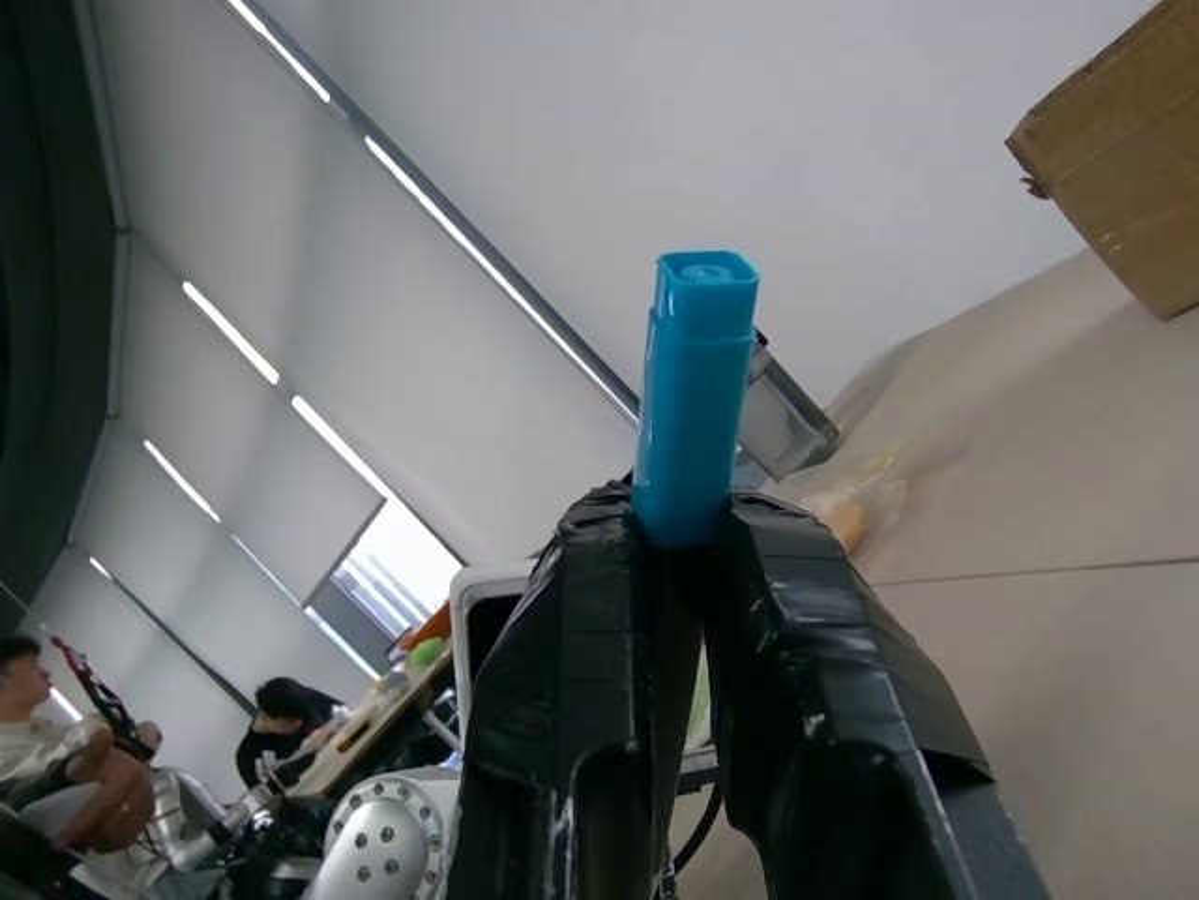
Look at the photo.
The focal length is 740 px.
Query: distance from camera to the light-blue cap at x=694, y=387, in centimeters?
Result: It's about 8 cm away.
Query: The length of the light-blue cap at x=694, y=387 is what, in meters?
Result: About 0.03 m.
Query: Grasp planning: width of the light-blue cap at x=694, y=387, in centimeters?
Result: 1 cm, roughly.
